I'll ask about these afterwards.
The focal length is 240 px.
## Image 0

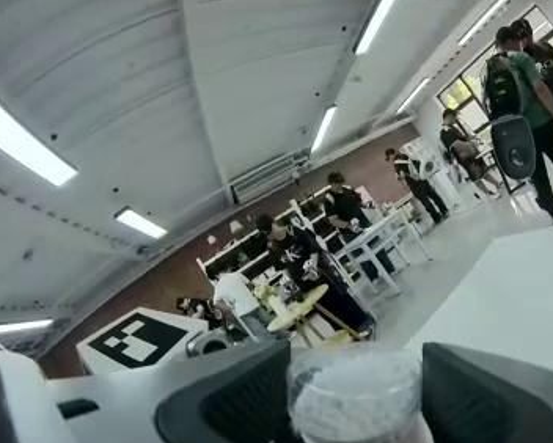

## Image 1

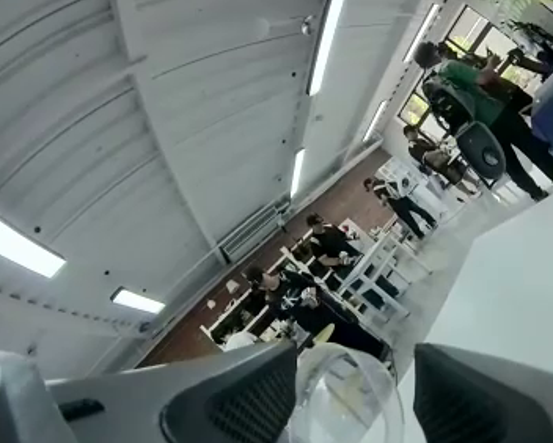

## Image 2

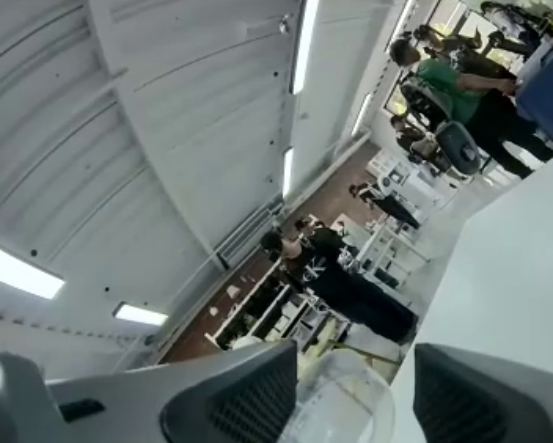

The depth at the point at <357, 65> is 12.4 feet.
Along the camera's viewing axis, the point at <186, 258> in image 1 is 13.2 feet out.
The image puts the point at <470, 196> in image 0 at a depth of 10.6 feet.
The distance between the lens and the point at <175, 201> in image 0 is 13.1 feet.
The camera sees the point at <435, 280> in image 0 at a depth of 6.6 feet.
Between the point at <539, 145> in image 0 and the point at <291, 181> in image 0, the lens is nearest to the point at <539, 145> in image 0.
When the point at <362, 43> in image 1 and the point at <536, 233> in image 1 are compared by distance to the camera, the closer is the point at <536, 233> in image 1.
